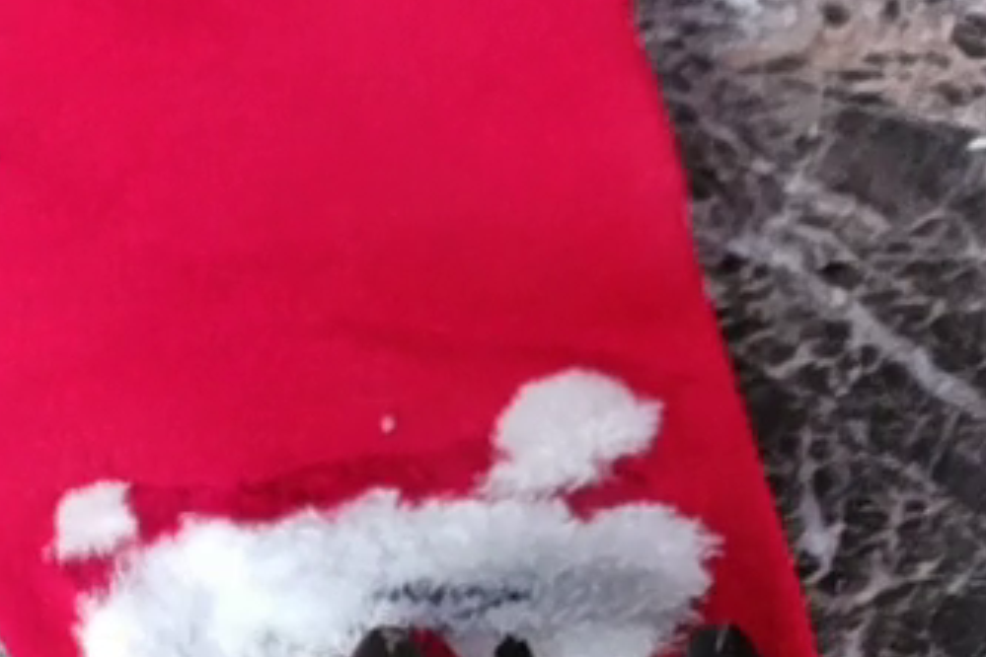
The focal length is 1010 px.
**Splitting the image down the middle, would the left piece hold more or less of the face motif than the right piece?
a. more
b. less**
a

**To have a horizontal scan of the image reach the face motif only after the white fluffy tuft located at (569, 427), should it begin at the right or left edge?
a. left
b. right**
b

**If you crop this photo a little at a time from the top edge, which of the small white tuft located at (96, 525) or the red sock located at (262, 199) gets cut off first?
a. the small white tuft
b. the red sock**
b

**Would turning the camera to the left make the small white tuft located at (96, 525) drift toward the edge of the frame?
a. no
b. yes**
a

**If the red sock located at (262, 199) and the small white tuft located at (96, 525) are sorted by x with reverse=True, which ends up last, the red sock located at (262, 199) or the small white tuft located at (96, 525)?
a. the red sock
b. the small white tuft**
b

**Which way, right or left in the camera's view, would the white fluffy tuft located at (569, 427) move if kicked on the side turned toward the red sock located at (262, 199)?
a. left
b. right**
b

